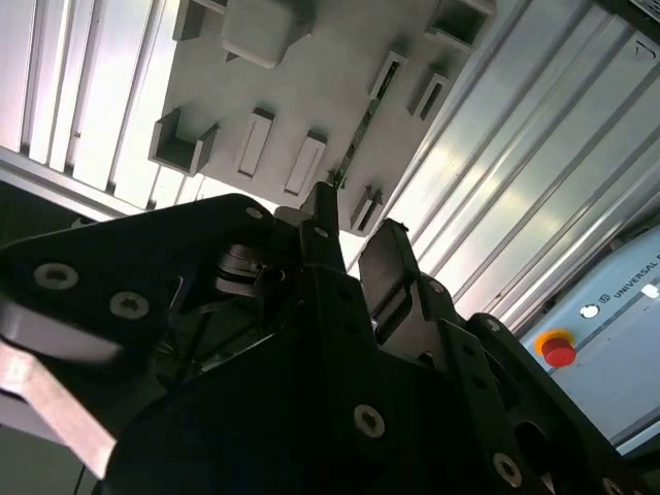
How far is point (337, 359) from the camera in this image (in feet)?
0.24

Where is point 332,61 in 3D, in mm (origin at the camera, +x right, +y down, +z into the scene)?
(3, -139, 309)

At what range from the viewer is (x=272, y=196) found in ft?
1.21

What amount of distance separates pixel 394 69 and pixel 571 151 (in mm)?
174

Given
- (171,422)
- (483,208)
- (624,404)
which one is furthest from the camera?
(624,404)

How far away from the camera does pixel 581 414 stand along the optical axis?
9.7cm

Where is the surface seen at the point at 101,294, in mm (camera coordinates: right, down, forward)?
(-39, 9, 70)

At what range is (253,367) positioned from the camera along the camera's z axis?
74 mm

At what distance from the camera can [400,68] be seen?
293 mm

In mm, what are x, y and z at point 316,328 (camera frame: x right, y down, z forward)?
(-2, 17, 82)

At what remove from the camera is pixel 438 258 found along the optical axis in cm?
40.8

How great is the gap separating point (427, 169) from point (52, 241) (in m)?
0.32

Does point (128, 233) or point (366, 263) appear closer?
point (128, 233)

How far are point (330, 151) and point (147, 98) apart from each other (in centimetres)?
15.8

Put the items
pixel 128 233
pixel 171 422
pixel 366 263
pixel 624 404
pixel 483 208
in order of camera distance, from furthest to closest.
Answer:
1. pixel 624 404
2. pixel 483 208
3. pixel 366 263
4. pixel 128 233
5. pixel 171 422

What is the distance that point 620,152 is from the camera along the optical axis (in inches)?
13.47

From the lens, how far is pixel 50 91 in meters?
0.34

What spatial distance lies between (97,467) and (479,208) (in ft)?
1.20

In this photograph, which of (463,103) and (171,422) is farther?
(463,103)

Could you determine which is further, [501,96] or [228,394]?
[501,96]

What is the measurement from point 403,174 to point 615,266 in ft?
0.68

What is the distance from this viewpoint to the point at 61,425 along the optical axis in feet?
0.22

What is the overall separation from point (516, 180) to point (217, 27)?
0.28 metres
